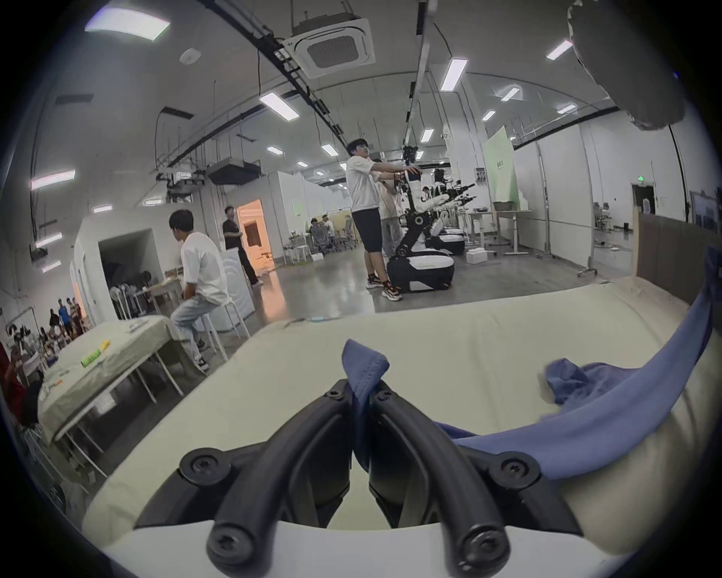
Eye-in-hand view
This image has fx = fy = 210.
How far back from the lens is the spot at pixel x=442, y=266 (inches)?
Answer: 79.6
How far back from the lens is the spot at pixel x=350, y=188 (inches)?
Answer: 83.4
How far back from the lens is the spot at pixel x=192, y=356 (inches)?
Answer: 42.8
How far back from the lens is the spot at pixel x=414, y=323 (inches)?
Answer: 26.4
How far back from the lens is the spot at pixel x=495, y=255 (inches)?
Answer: 122.1
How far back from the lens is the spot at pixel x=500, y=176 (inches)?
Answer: 116.9
